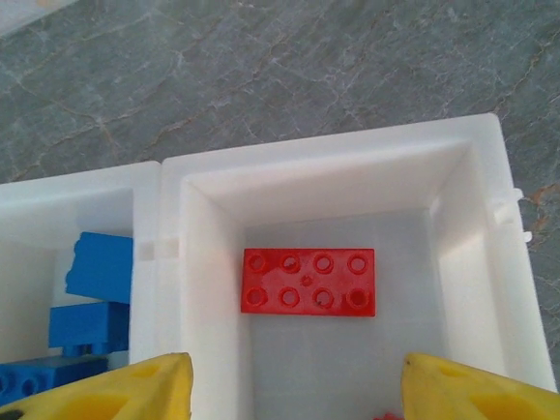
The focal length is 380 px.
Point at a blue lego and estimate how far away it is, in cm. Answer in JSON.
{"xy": [100, 275], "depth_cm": 18.5}
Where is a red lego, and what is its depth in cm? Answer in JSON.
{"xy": [286, 281], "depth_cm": 18.2}
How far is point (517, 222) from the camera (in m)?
0.117
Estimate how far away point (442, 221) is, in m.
0.173
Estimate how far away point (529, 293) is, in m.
0.112
